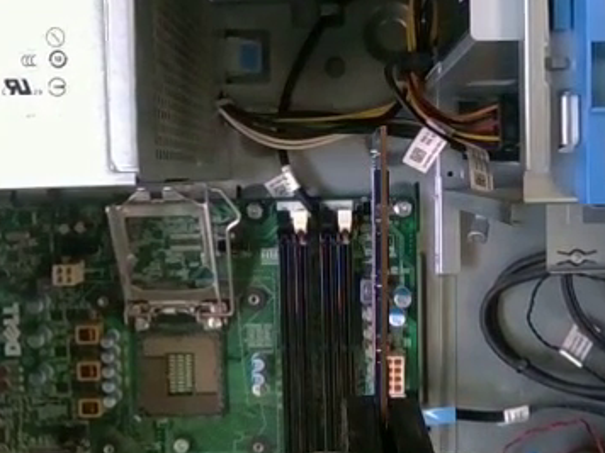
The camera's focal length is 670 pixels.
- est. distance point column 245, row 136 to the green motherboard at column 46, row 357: 147 millimeters
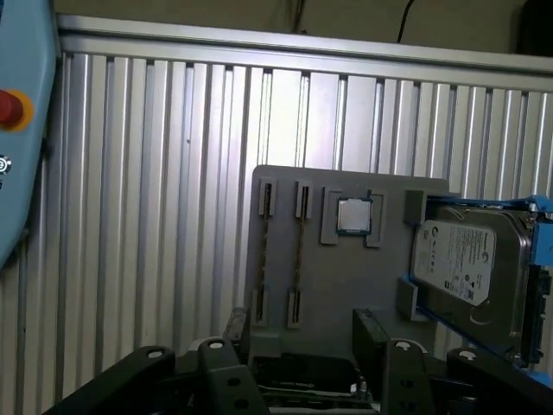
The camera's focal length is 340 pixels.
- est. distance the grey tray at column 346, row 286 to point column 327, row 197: 96 millimeters
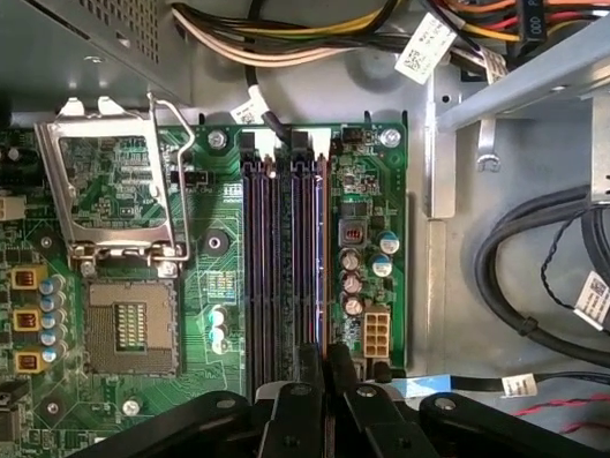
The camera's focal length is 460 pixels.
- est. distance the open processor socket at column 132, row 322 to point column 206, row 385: 43 millimeters
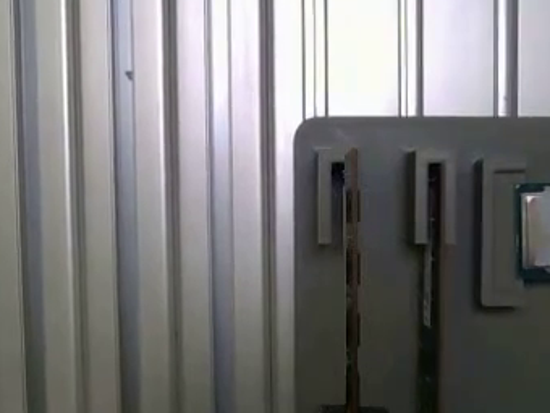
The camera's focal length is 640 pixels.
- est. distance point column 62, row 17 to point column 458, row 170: 172 millimeters
